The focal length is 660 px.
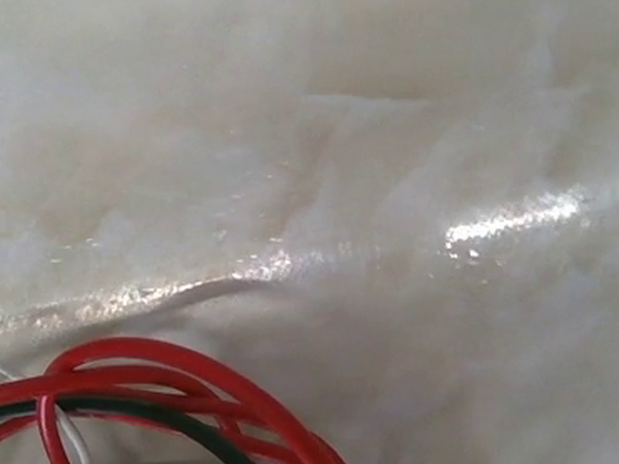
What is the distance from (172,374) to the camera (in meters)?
0.124

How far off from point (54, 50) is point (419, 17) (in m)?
0.070

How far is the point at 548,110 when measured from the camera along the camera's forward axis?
12.4 centimetres

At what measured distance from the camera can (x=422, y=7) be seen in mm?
125

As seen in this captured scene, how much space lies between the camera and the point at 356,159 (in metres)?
0.127

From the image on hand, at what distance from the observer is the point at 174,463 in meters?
0.133

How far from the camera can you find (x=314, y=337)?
12.9cm

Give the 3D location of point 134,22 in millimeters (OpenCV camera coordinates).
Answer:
(-34, -40, 129)

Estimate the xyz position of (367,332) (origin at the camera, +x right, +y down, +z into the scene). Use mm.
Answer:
(11, 20, 128)

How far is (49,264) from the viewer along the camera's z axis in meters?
0.133

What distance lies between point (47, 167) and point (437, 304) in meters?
0.082

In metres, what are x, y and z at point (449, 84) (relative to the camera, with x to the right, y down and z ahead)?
(0.026, -0.027, 0.125)

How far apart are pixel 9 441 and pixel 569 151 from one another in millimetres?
128

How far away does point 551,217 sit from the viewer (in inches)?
4.91

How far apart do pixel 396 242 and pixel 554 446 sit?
5.1 centimetres

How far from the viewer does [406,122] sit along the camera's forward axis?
0.126 m

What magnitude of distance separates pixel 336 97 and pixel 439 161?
2.3 cm

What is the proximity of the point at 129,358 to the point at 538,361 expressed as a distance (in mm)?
79
